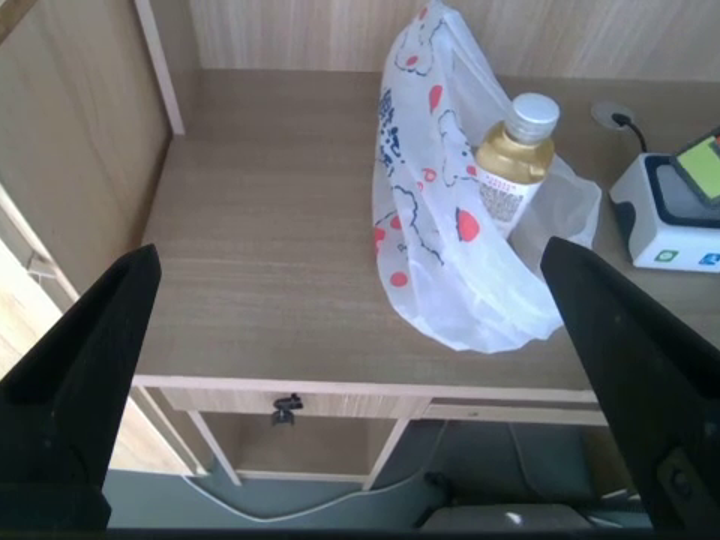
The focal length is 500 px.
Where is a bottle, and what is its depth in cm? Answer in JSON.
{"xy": [518, 150], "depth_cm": 42.3}
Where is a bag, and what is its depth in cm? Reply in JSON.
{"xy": [468, 293], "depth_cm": 44.7}
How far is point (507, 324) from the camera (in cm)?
43.2
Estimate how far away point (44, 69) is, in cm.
38.8
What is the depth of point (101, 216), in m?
0.50
